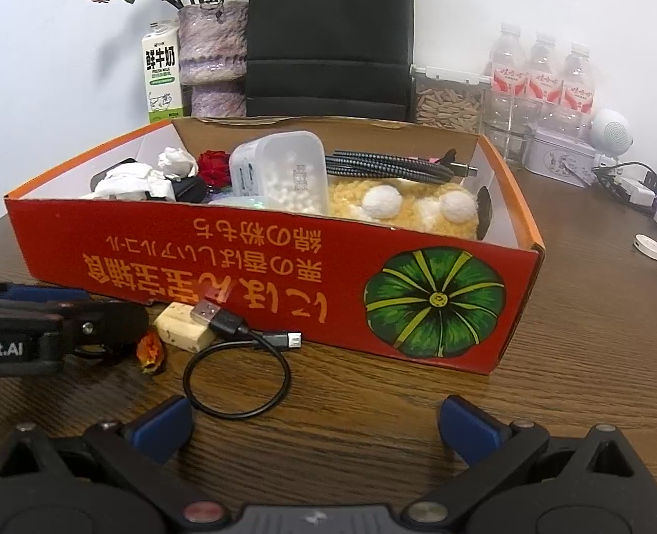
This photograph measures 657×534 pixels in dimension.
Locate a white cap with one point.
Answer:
[648, 245]

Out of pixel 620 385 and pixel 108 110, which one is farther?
pixel 108 110

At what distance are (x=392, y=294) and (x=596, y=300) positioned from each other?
0.616ft

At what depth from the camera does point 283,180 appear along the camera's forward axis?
22.1 cm

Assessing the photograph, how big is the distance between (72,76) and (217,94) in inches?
21.63

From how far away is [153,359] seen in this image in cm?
16.8

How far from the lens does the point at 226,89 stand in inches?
23.54

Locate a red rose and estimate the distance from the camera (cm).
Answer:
[214, 167], 35.2 cm

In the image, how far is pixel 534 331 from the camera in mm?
203

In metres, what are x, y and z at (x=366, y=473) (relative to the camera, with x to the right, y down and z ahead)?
(0.015, 0.079, 0.132)

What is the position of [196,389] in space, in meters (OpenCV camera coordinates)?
(-0.061, 0.056, 0.164)

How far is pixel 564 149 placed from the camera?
0.467m

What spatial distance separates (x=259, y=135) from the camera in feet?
1.244

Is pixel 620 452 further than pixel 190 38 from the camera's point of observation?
No

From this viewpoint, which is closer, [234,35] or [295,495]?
[295,495]

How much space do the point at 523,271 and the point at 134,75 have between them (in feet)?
2.963

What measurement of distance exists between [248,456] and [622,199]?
610 millimetres

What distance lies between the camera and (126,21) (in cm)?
65.1

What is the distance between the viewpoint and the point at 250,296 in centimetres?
18.2
